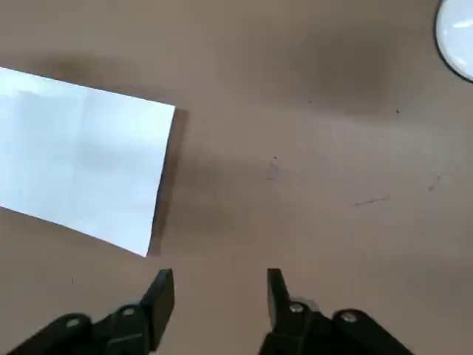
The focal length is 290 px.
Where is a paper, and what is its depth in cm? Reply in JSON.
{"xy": [81, 166], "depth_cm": 41.5}
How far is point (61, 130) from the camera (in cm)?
41.6
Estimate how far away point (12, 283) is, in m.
0.454
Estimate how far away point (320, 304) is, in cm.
37.3
